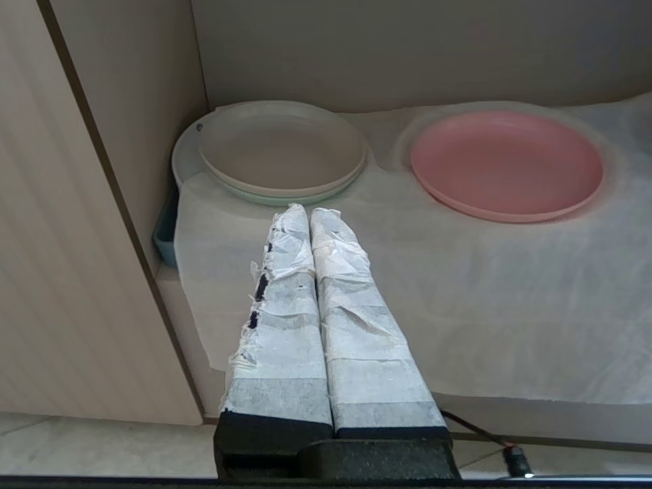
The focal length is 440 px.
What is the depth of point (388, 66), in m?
0.618
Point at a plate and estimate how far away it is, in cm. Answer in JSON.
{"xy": [507, 166], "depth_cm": 49.1}
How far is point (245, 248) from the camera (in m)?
0.446
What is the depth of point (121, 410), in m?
0.706
